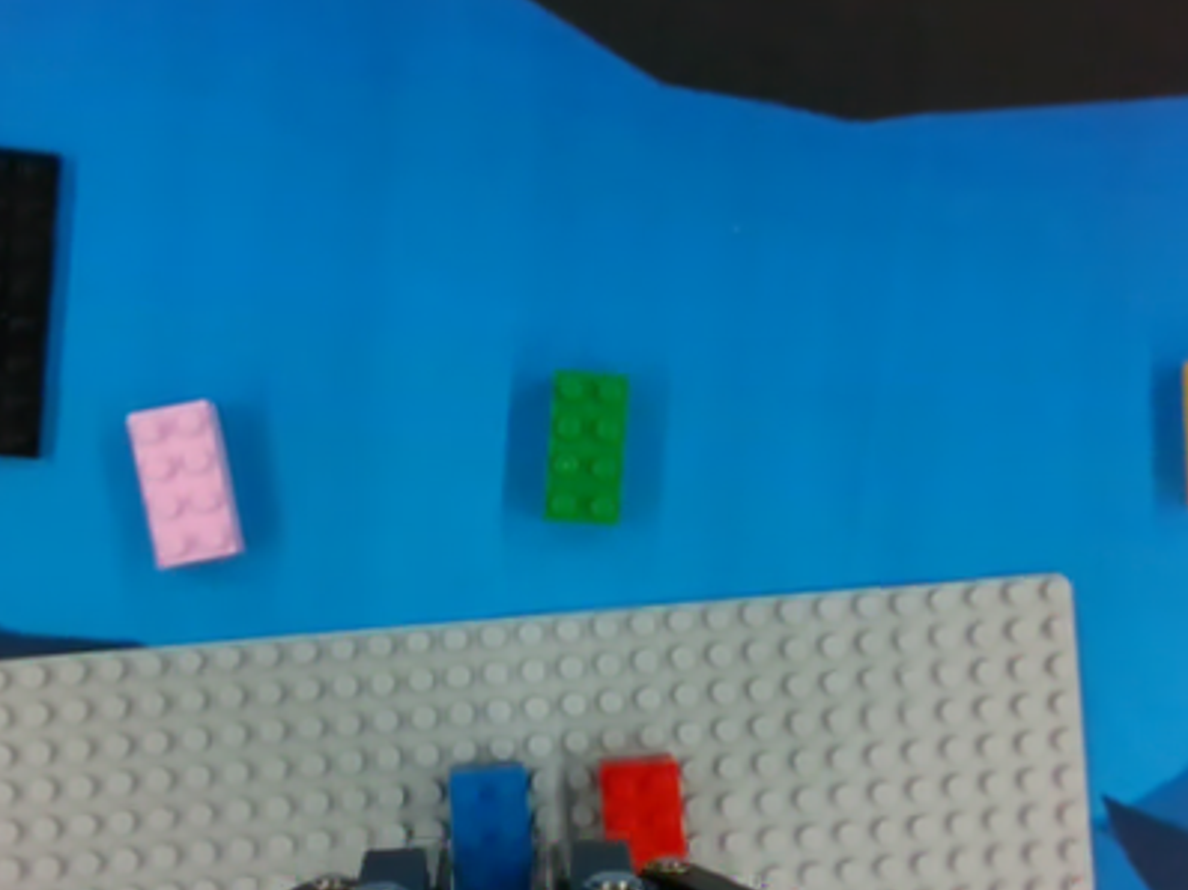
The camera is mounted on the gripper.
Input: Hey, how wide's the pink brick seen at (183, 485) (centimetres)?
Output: 1.9cm
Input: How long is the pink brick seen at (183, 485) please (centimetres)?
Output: 3.2cm
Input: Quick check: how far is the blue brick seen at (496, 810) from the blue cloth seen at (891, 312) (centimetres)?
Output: 13.4cm
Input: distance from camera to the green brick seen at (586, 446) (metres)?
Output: 0.277m
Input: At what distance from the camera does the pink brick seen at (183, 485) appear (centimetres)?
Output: 27.4cm
